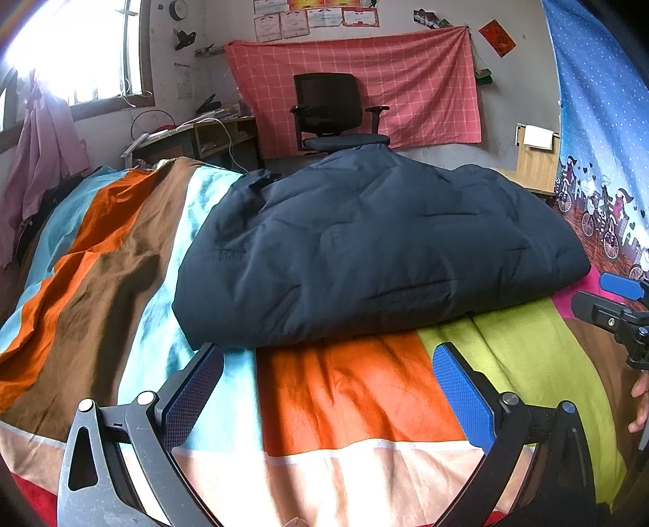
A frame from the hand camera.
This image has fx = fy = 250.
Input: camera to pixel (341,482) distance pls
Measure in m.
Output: 0.142m
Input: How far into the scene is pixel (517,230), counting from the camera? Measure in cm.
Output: 20.2cm
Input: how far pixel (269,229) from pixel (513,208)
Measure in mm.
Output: 307mm
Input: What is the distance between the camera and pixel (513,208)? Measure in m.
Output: 0.253m
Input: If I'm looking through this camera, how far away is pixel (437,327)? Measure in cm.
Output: 23.3cm
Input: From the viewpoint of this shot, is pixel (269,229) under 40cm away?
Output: Yes
